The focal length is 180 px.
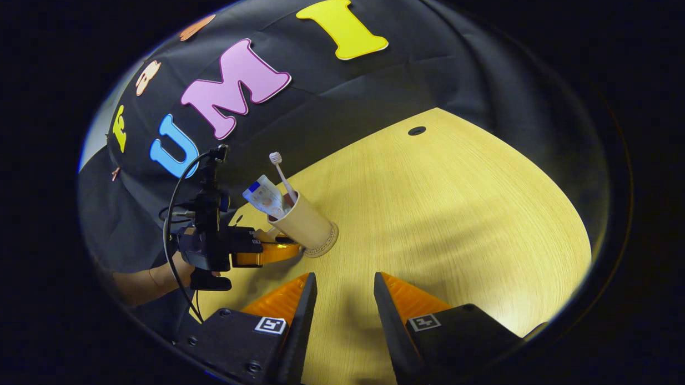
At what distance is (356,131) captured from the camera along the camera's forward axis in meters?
0.571

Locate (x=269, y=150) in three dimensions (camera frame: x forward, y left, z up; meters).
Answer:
(0.601, 0.267, 0.176)

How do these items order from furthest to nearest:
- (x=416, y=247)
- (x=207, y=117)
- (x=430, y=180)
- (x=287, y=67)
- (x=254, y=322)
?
(x=207, y=117)
(x=287, y=67)
(x=430, y=180)
(x=416, y=247)
(x=254, y=322)

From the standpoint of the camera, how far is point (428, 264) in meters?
0.173

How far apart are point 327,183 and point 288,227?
236 mm

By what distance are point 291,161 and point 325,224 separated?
1.424ft

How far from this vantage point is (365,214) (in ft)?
0.986

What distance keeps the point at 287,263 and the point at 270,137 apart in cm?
47.1

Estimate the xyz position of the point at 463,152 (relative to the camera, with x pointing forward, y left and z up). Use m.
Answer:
(0.270, -0.224, 0.086)

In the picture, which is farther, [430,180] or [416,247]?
[430,180]

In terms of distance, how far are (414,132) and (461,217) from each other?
0.322m

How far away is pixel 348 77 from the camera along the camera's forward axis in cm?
42.1

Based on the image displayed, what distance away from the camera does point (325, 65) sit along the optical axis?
0.387 metres

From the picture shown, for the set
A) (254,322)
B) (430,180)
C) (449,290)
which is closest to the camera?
(254,322)

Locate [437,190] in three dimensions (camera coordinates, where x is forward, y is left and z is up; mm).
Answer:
(249, -147, 5)

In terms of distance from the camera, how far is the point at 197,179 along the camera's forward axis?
2.071ft

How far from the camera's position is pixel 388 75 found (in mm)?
409

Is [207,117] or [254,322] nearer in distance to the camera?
[254,322]

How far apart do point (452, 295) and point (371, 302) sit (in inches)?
3.78

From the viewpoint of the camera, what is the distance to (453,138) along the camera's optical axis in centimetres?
31.5

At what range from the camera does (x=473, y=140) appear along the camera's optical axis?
27.4cm

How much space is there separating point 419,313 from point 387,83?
0.584m
